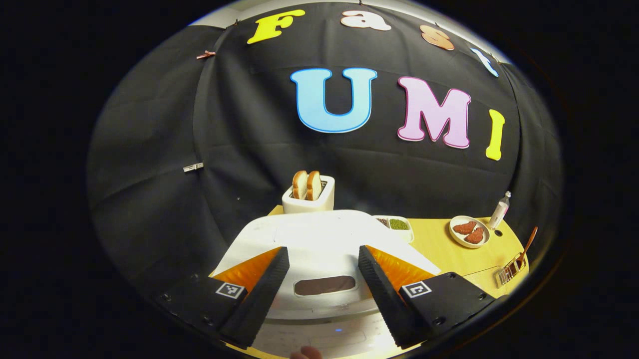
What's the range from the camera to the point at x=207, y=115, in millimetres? 550 mm
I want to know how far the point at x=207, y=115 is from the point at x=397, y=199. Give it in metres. 0.966 m
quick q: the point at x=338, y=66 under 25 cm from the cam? no
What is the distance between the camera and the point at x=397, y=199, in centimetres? 61.7 cm
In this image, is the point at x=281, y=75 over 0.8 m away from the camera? no
